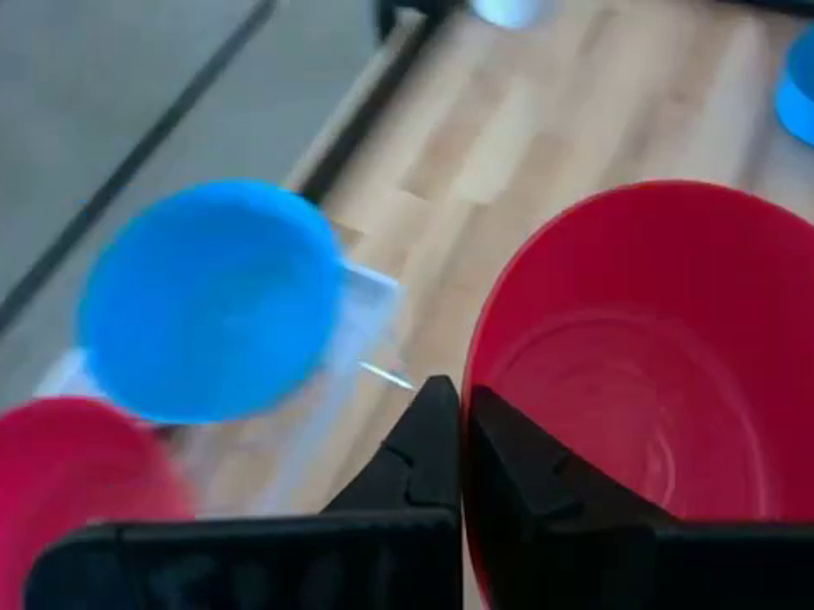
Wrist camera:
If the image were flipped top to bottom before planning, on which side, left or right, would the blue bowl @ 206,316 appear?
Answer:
left
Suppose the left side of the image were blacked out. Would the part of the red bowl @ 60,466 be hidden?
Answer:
yes
